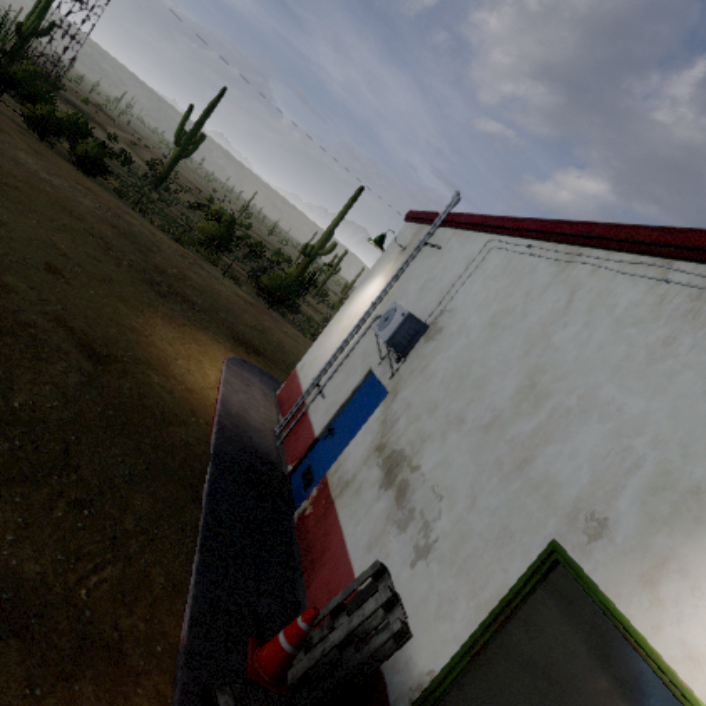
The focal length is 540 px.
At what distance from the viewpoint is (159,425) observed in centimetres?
722

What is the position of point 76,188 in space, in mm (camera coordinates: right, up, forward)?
(-9532, 5676, 16996)

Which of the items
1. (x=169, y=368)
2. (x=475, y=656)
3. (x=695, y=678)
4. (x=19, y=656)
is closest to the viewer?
(x=695, y=678)

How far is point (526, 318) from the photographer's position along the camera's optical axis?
5800 mm

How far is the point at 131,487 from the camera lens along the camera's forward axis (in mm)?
5576

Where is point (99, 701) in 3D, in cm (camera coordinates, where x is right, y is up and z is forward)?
(-164, -222, 353)

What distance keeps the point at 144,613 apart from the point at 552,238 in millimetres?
5469

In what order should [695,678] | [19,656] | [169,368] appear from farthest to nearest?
[169,368]
[19,656]
[695,678]

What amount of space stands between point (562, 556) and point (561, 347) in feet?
6.33

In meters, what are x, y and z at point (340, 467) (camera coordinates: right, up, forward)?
(-0.20, -1.48, 7.32)

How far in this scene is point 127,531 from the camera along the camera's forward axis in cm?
504

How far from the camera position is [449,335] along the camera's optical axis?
6972 millimetres

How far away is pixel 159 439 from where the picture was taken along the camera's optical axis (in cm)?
692

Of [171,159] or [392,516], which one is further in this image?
[171,159]

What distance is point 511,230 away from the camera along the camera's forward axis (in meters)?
7.13

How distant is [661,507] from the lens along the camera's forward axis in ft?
11.6

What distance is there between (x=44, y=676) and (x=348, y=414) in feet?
17.7

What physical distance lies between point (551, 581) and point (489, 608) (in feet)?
1.64

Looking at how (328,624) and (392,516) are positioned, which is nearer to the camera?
(328,624)

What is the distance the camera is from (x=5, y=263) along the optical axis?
799 cm

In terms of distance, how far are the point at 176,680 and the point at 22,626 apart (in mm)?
1236

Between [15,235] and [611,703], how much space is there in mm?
10526

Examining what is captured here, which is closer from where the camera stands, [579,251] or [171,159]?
[579,251]
